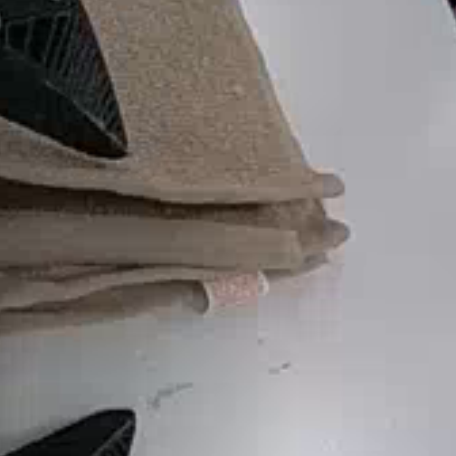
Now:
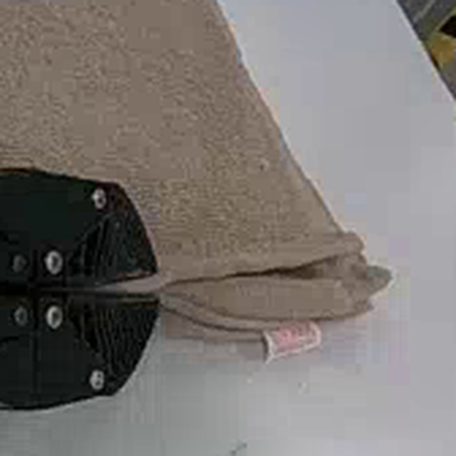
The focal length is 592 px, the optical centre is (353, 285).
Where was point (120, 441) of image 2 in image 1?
[38, 369]
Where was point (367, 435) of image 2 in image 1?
[314, 385]
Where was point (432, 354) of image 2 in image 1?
[397, 306]
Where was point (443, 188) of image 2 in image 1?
[434, 132]
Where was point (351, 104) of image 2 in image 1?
[345, 28]
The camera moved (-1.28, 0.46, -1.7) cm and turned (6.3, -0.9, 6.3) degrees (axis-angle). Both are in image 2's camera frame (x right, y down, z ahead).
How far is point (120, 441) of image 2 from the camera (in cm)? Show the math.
In image 1: (38, 369)
Lens distortion: small
Without the rotation = (38, 369) rotated by (-6.3, 0.9, -6.3) degrees = (57, 470)
Disparity in x = 57 − 120 = -63 px
Pixels from centre = 57 − 353 = -296 px
Depth = (focal length × move right − pixels from centre × move ahead) / disparity = (592 × (-1.28) − (-296) × (-1.7)) / (-63) = (-757.76 − 503.2) / (-63) = -1260.96 / (-63) = 20.0 cm
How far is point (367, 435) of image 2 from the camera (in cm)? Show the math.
In image 1: (314, 385)
Lens distortion: small
Without the rotation = (314, 385) rotated by (-6.3, 0.9, -6.3) degrees = (338, 457)
Disparity in x = 338 − 367 = -29 px
Pixels from centre = 338 − 353 = -15 px
Depth = (focal length × move right − pixels from centre × move ahead) / disparity = (592 × (-1.28) − (-15) × (-1.7)) / (-29) = (-757.76 − 25.5) / (-29) = -783.26 / (-29) = 27.0 cm
